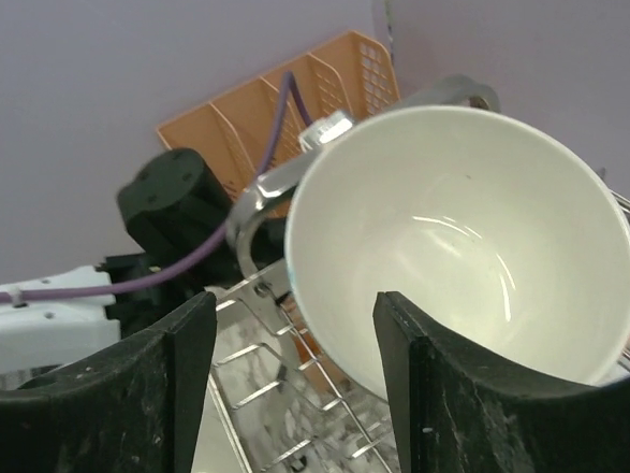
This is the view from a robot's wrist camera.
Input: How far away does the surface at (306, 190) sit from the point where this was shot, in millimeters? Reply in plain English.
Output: Close to 200 mm.
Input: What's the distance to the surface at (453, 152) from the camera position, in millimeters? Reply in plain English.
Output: I'd estimate 228 mm.
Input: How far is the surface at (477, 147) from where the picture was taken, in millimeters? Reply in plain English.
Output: Somewhere near 224 mm.
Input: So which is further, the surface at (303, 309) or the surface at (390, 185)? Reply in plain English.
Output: The surface at (390, 185) is the more distant one.
